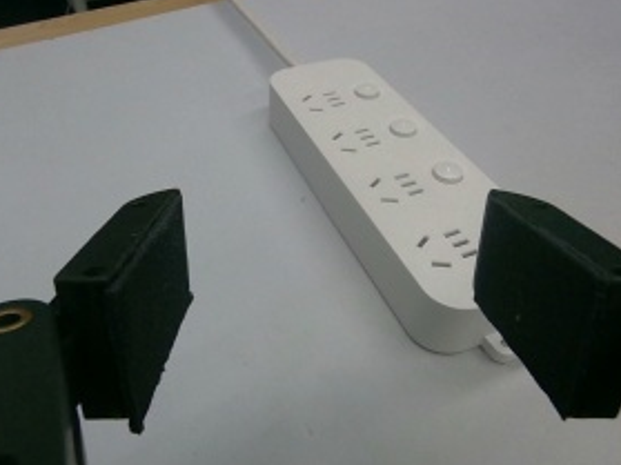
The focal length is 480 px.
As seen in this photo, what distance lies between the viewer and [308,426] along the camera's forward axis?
0.179 m

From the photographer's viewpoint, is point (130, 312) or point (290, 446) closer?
point (130, 312)

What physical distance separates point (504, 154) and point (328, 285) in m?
0.154

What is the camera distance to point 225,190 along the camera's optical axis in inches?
10.87

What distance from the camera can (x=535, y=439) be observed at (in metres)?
0.176

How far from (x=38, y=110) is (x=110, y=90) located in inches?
2.01

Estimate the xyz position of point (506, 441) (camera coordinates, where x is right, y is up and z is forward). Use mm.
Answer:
(71, -77, 176)

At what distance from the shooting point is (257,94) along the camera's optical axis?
0.353 m

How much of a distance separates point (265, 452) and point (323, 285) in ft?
0.267

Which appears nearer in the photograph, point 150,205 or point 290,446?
point 150,205

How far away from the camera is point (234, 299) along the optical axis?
22.1 cm

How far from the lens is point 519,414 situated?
18.3 centimetres

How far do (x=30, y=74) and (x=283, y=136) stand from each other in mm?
224

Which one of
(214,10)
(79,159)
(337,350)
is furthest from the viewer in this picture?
(214,10)

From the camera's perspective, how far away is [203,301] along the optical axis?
0.720 feet

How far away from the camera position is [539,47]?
414mm

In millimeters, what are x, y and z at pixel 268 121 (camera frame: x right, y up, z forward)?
(-29, 75, 328)

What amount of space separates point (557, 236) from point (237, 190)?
0.690 feet

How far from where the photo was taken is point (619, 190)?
281mm

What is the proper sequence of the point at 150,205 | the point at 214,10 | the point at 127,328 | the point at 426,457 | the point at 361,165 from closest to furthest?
1. the point at 127,328
2. the point at 150,205
3. the point at 426,457
4. the point at 361,165
5. the point at 214,10

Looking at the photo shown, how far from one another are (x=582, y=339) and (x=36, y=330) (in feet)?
0.275

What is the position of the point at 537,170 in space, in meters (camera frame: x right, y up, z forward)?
(0.136, 0.037, 0.293)

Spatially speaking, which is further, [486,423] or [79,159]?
[79,159]
